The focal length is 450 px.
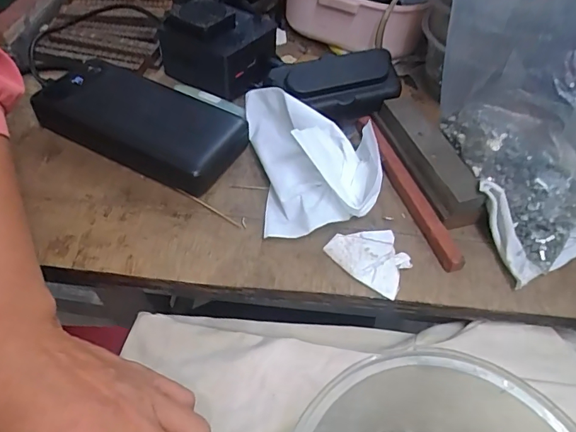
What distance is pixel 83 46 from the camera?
16.02 inches

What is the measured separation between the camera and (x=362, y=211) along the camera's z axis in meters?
0.306

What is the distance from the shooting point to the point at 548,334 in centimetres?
30.3

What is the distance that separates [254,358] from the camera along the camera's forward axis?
0.273 metres

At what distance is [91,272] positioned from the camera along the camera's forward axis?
11.10 inches

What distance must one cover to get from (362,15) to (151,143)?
0.228 meters

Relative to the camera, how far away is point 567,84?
24.6 cm

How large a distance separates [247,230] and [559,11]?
240 mm

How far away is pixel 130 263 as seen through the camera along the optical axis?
281 mm

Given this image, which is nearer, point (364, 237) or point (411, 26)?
point (364, 237)

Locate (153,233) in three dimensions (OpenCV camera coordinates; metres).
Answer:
(-0.089, 0.012, 0.298)

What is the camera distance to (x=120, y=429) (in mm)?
196

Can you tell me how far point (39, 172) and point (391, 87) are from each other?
274mm

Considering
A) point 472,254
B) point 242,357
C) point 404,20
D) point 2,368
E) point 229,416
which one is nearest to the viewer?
point 2,368

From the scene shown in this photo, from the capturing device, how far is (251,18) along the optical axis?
39.6 cm

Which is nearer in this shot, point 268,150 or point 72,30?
point 268,150

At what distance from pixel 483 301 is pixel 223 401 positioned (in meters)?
0.169

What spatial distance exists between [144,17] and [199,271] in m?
0.283

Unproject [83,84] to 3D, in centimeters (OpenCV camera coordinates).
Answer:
(-16.1, -10.4, 35.3)

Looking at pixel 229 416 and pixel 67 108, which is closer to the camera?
pixel 229 416

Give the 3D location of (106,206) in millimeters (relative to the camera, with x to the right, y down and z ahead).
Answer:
(-125, -6, 308)

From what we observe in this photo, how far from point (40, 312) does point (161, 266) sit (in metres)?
0.073

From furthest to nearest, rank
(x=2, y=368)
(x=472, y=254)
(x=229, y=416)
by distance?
(x=472, y=254), (x=229, y=416), (x=2, y=368)
